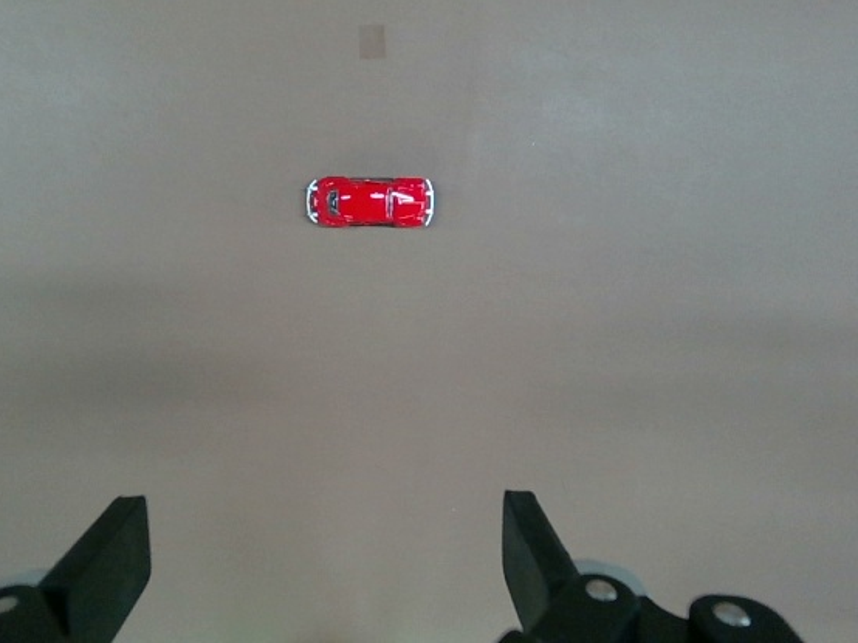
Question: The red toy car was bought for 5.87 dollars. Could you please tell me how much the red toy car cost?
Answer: 5.87 dollars

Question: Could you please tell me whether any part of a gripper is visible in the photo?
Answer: Yes, its black fingers are.

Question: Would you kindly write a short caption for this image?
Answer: A red toy car on a plain surface in front of a robot gripper.

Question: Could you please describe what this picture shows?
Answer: A small red toy car sits on a plain greyish surface, with the black fingers of a gripper visible at the bottom corners.

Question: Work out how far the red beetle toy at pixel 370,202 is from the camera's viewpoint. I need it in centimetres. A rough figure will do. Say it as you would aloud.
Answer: fifty-four centimetres

